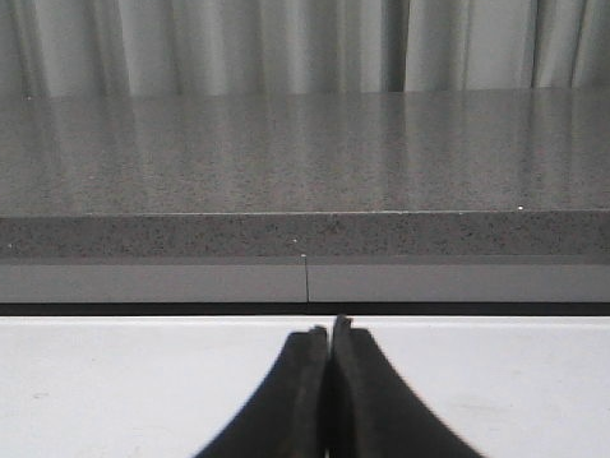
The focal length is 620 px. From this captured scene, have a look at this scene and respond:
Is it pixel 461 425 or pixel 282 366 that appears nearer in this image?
pixel 282 366

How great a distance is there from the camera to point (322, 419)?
0.326 ft

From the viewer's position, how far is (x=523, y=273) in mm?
524

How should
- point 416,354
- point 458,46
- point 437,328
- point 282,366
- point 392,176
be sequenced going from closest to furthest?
point 282,366, point 416,354, point 437,328, point 392,176, point 458,46

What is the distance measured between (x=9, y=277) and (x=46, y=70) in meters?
0.688

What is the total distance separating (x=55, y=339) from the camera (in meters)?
0.544

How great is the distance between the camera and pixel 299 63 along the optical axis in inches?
42.88

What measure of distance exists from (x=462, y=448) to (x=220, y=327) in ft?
1.588

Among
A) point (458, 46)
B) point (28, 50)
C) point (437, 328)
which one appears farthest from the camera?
point (28, 50)

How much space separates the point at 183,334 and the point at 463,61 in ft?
2.494

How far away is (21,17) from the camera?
115.0cm

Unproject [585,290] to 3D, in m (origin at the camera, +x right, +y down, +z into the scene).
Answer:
(0.234, 0.051, 0.517)

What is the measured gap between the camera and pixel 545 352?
479mm

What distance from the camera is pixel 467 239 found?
510mm

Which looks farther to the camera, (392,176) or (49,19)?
(49,19)

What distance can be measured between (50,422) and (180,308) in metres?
0.167

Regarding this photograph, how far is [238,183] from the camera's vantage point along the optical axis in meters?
0.613

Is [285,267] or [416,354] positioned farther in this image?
[285,267]

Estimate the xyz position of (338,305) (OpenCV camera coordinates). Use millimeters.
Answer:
(31, 69, 564)

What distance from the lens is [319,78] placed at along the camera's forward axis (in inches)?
43.84

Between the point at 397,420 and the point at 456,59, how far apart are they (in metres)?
1.082

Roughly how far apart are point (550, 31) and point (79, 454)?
0.951 m

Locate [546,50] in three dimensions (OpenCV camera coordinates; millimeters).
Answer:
(405, -299, 1038)
